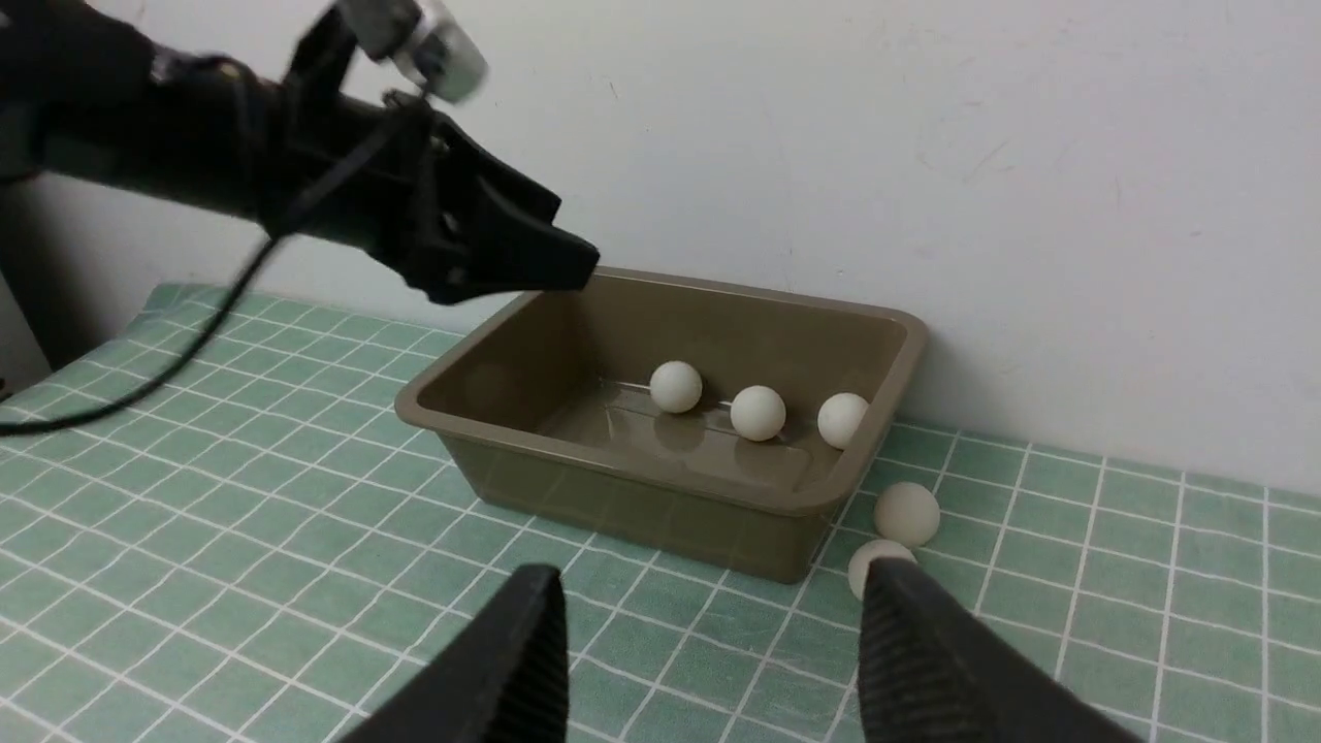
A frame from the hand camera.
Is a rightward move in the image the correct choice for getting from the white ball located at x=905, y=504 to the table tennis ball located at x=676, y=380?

no

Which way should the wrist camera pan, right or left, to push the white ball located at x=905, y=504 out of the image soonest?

left

